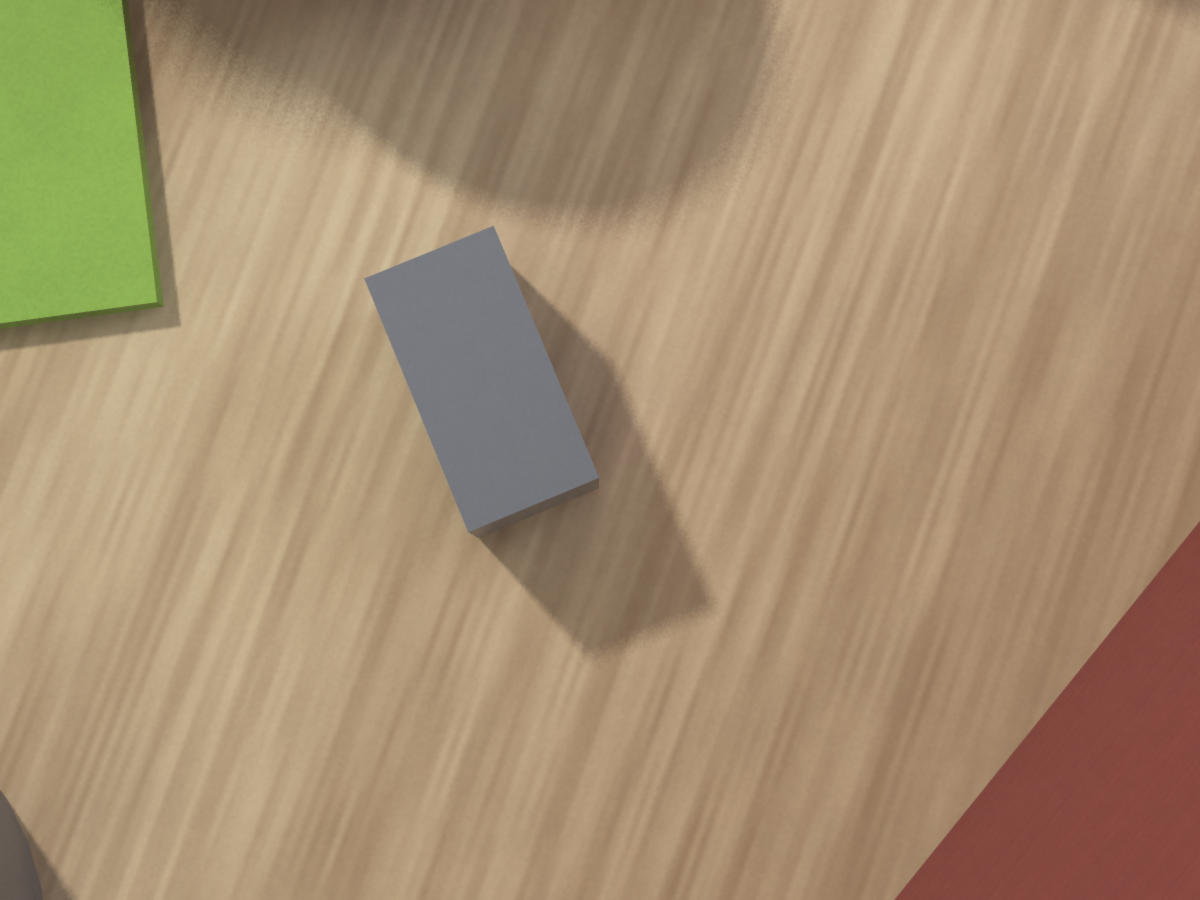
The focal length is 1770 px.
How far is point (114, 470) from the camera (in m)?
0.285
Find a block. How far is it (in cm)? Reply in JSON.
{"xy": [483, 383], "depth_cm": 26.3}
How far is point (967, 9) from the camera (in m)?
0.292
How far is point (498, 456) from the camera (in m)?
0.262
